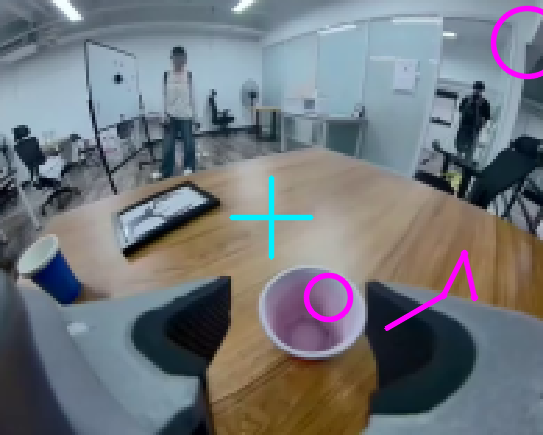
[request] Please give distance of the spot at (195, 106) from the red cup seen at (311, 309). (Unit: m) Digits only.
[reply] 2.68
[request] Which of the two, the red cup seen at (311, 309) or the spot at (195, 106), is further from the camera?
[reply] spot at (195, 106)
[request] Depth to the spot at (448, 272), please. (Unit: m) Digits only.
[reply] 0.20
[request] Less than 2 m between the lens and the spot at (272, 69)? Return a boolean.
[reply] False
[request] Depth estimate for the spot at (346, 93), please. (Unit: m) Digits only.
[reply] 2.50
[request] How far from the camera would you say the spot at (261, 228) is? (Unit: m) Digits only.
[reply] 0.32
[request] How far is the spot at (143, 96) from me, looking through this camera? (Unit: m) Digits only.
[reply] 3.29
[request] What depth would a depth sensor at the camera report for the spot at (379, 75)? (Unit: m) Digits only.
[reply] 1.90
